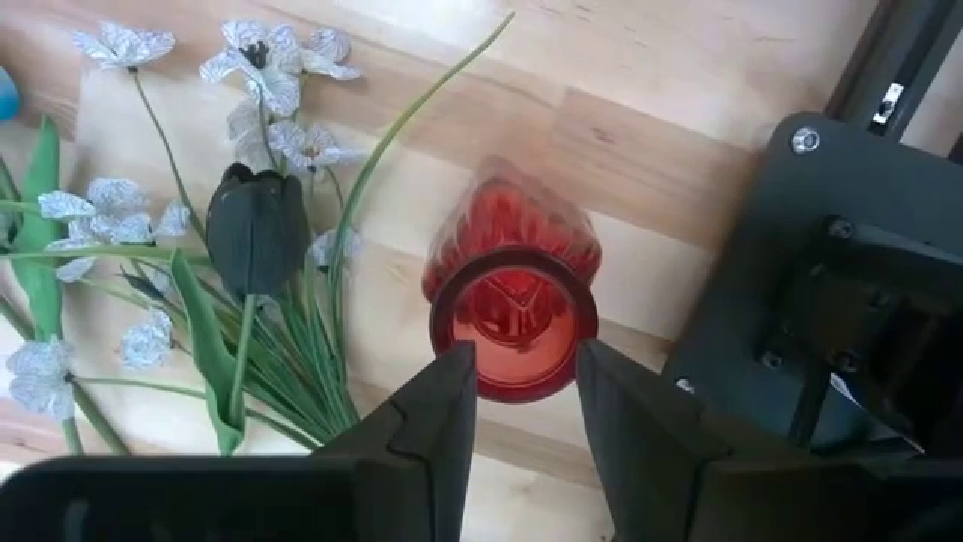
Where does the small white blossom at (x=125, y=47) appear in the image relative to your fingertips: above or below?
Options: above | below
above
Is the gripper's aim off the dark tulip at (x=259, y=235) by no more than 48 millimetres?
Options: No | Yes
No
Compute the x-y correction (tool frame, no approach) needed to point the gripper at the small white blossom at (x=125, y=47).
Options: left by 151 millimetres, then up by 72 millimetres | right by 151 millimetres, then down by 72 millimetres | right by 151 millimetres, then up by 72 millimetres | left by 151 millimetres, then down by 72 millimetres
left by 151 millimetres, then up by 72 millimetres
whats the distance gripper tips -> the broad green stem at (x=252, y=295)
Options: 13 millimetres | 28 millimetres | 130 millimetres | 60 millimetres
130 millimetres
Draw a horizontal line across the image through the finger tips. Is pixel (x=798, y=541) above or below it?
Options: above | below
below
